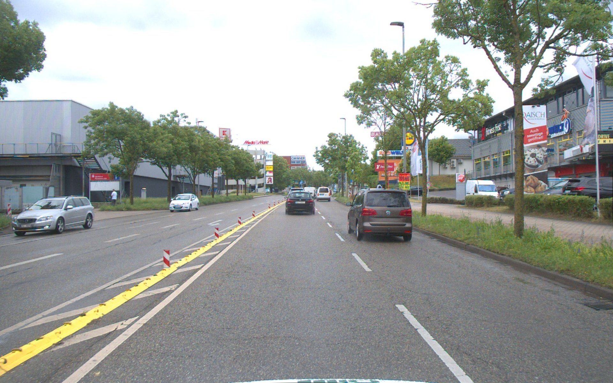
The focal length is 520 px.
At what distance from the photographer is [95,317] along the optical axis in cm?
622

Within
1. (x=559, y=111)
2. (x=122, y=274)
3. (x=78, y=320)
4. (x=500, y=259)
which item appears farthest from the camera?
(x=559, y=111)

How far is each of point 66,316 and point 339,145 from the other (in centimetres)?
6400

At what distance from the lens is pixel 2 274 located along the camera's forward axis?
10531 mm

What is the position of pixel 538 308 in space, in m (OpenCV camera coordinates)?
(3.10, 1.56, 7.05)

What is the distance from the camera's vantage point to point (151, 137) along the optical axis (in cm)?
4462

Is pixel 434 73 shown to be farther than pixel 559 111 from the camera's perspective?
No

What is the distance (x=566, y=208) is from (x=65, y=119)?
52.4 m

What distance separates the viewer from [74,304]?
7357 mm

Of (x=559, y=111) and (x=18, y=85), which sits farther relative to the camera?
(x=559, y=111)

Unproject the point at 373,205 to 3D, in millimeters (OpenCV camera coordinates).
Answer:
(1834, 493, 15402)

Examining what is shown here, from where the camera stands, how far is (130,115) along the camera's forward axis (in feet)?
146

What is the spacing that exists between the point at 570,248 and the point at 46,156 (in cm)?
5583

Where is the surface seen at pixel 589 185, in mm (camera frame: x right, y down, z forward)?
(12794, -134, 23747)

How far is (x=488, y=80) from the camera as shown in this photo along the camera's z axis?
23794 mm

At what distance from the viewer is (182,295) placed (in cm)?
777

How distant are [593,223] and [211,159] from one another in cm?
4825

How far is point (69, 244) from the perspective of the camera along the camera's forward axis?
16.6 metres

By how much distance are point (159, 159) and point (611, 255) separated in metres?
46.0

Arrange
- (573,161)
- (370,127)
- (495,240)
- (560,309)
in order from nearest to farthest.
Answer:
(560,309) → (495,240) → (370,127) → (573,161)

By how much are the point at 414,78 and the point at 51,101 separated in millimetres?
48060

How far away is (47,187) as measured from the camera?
174 ft
